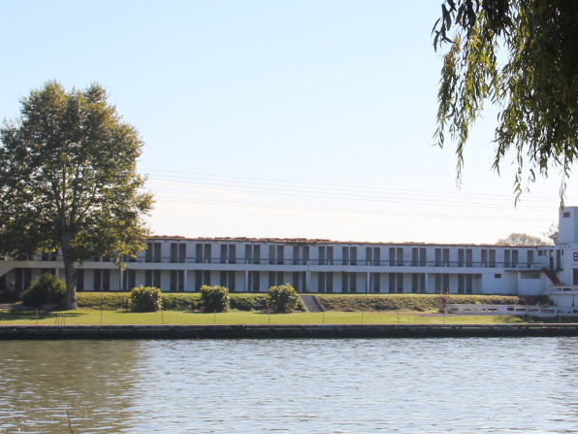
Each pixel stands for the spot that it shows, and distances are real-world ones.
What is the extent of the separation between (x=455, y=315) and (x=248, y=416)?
47.2 meters

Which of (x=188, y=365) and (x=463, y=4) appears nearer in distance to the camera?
(x=463, y=4)

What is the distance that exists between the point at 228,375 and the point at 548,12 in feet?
91.9

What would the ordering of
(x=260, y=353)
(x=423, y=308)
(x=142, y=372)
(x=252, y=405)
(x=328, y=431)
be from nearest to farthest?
(x=328, y=431)
(x=252, y=405)
(x=142, y=372)
(x=260, y=353)
(x=423, y=308)

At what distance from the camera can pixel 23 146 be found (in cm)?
6596

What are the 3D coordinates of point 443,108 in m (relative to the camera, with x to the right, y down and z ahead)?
(1.58, -1.11, 10.97)

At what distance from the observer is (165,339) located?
5365cm

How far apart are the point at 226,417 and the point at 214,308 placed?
147 ft

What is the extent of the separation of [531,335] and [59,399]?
115 feet

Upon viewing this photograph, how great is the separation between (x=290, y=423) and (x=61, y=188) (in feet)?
146

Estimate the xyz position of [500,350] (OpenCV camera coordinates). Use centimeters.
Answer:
(952, 602, 4830)

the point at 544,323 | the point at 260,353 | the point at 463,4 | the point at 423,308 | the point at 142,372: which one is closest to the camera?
the point at 463,4

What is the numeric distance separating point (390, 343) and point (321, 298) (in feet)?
86.7

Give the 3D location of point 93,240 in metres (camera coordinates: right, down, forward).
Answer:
(-11.37, 1.33, 64.94)

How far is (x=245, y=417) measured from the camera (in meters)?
25.2

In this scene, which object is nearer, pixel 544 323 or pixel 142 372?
pixel 142 372

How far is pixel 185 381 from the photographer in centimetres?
3365

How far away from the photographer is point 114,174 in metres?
66.0

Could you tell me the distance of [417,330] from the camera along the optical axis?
57693 mm

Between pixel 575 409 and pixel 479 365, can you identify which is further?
pixel 479 365

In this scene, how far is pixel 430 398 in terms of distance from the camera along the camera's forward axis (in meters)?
28.7

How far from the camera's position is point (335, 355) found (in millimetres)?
44857

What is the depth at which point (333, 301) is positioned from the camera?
77988 mm
